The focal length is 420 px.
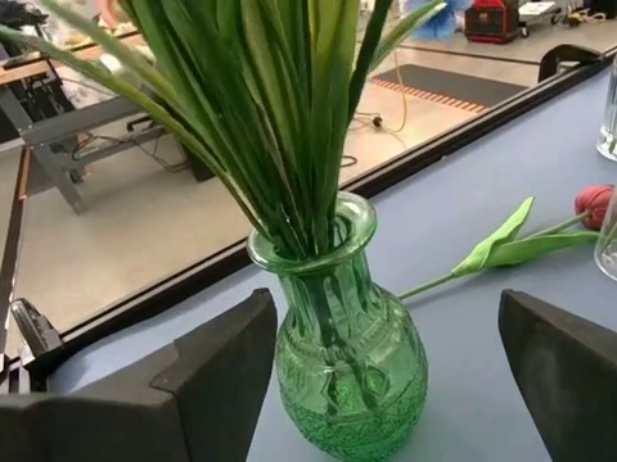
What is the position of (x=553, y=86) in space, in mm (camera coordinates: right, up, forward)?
(317, 188, 508)

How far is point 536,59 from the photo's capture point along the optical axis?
3001mm

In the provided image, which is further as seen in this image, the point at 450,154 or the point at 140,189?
the point at 140,189

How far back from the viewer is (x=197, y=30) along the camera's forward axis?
9.6 cm

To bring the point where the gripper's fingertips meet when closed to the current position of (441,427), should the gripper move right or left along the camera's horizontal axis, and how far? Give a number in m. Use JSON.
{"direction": "right", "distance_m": 0.049}

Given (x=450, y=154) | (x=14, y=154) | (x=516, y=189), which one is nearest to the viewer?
(x=516, y=189)

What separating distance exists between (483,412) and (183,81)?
213 millimetres

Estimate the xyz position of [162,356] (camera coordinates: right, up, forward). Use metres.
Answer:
(-0.024, -0.021, 0.073)

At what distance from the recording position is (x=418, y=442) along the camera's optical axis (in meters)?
0.211

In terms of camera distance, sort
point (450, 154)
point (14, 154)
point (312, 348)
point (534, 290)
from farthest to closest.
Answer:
point (14, 154)
point (450, 154)
point (534, 290)
point (312, 348)

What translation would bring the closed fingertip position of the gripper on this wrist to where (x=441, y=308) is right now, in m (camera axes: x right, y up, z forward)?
(0.070, -0.034, 0.171)

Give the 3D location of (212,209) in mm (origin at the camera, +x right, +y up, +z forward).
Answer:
(-503, 113, 2289)

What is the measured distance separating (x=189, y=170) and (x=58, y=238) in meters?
0.825

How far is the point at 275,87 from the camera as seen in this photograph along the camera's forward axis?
106 millimetres

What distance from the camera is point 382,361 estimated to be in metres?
0.173

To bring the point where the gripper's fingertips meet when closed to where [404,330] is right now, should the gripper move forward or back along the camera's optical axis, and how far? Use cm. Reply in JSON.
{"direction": "forward", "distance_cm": 7.6}

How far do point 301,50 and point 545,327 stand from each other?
3.31 inches

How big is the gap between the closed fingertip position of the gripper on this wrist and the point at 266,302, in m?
0.032

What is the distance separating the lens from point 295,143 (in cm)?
11.6

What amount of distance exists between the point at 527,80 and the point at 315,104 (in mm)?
3192

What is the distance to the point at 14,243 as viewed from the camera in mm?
2547

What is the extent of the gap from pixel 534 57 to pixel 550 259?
3477 millimetres

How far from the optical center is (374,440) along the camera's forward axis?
0.597ft

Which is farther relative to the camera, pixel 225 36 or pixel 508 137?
pixel 508 137

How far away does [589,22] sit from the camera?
340.9 centimetres

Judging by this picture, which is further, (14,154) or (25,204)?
(14,154)

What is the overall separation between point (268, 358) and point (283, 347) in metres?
0.088
